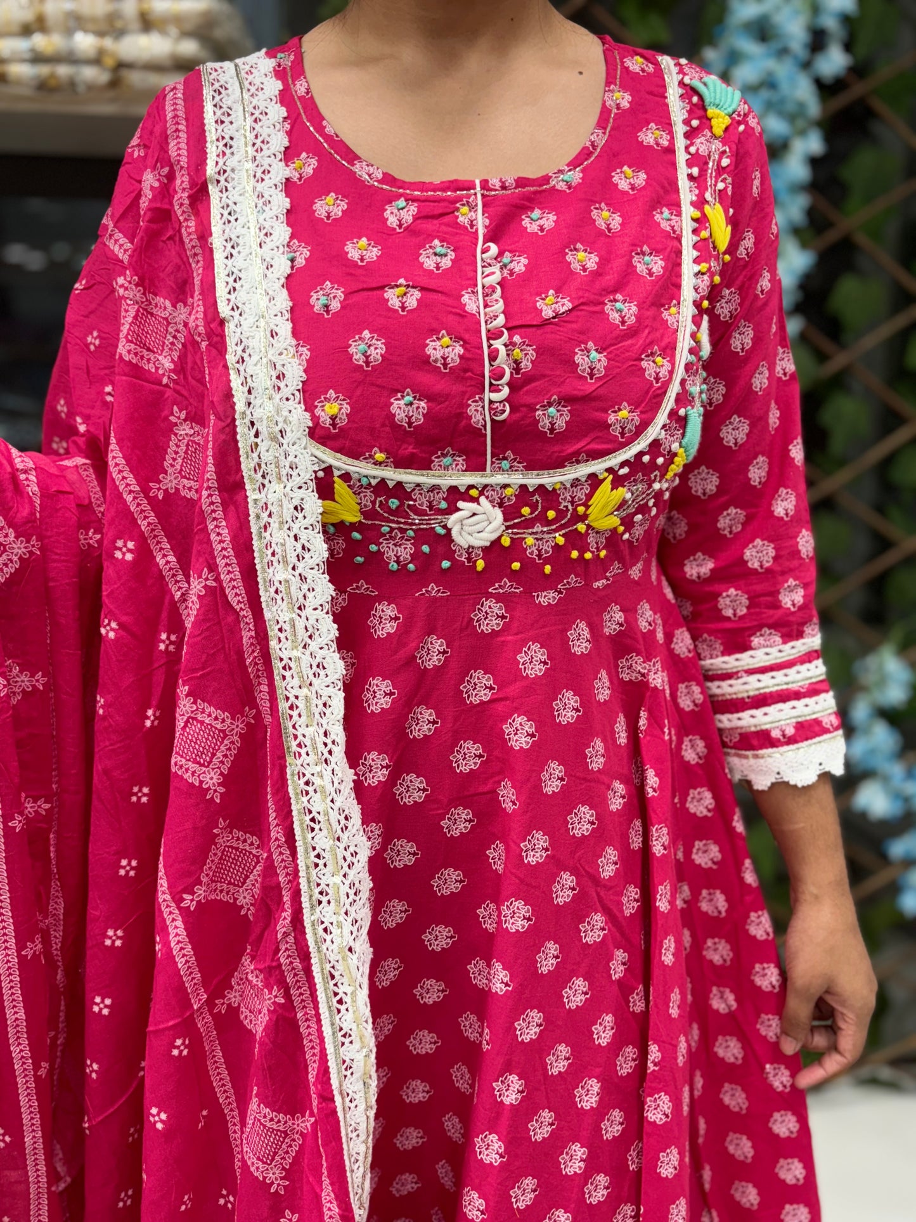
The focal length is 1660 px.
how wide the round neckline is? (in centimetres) 18
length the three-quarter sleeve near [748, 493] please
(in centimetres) 43
